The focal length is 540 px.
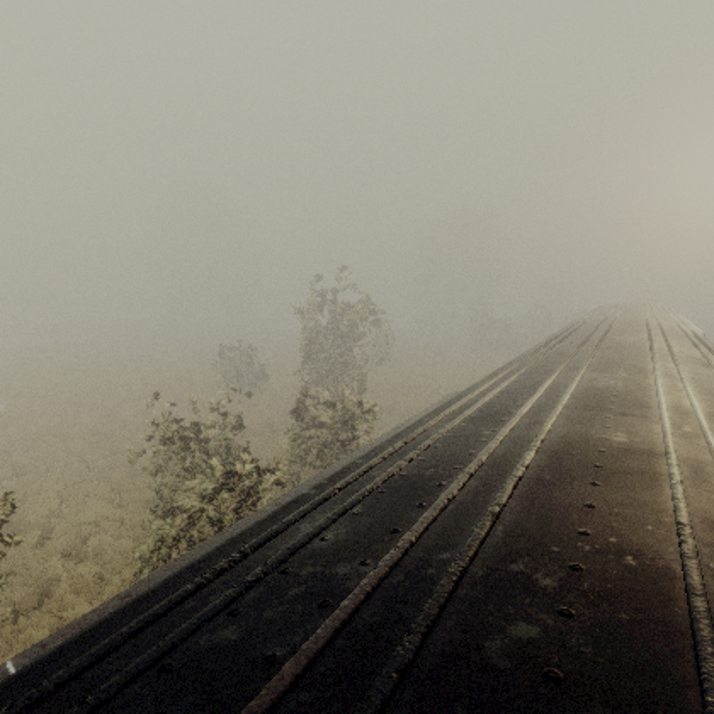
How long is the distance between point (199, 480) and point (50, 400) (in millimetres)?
21681

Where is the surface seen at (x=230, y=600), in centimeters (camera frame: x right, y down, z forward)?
(-50, 97, 212)

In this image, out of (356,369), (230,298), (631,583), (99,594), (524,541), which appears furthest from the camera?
(230,298)

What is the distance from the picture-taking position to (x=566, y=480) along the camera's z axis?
303 cm

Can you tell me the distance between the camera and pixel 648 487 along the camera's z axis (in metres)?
2.93

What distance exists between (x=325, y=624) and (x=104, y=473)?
1892 cm

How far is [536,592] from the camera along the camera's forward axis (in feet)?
6.28

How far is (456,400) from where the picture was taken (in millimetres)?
6096

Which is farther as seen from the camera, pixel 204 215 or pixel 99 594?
pixel 204 215

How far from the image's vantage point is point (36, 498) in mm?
15635

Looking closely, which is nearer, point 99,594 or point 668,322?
point 99,594

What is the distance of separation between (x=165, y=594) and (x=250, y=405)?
26.2 m

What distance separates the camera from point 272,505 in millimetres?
3342

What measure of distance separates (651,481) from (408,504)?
55.8 inches

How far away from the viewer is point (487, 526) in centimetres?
243

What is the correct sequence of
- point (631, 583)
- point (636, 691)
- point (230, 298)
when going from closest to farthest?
1. point (636, 691)
2. point (631, 583)
3. point (230, 298)

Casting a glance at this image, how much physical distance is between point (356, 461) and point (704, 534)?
231cm

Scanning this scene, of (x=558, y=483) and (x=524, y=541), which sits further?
(x=558, y=483)

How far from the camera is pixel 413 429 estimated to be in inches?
193

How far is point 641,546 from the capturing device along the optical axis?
2.26 meters

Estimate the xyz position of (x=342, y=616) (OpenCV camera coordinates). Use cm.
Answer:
(-5, 91, 184)

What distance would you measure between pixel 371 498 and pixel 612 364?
5.35 meters
